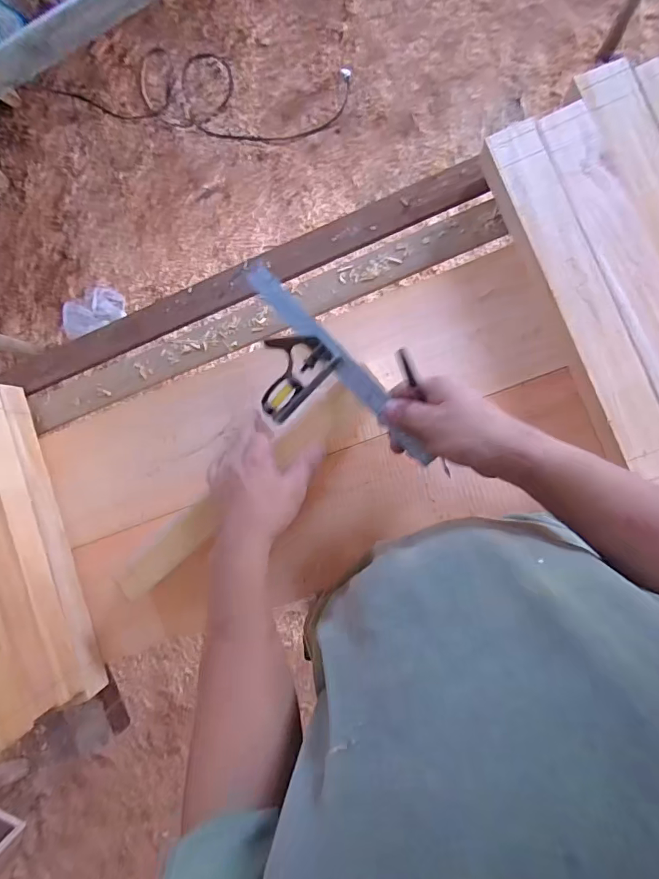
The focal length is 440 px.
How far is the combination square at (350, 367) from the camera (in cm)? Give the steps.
Edge pixels: (252, 267), (432, 461)
Physical size ~ 27.9 cm
Size in pixels = sqrt((432 - 252)**2 + (461 - 267)**2) = 265 px
Depth = focal length * physical size / size in pixels = 440 * 27.9 / 265 = 46.3 cm
